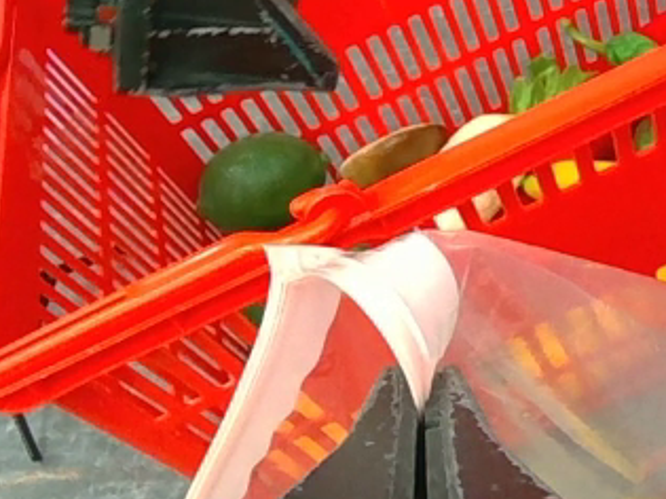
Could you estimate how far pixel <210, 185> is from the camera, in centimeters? about 59.6 centimeters
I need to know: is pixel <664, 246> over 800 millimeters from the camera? no
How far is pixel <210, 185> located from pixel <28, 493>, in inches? about 9.4 inches
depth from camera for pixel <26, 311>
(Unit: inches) about 14.8 inches
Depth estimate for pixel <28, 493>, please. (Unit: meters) about 0.622 meters
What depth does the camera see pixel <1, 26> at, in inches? about 19.9 inches
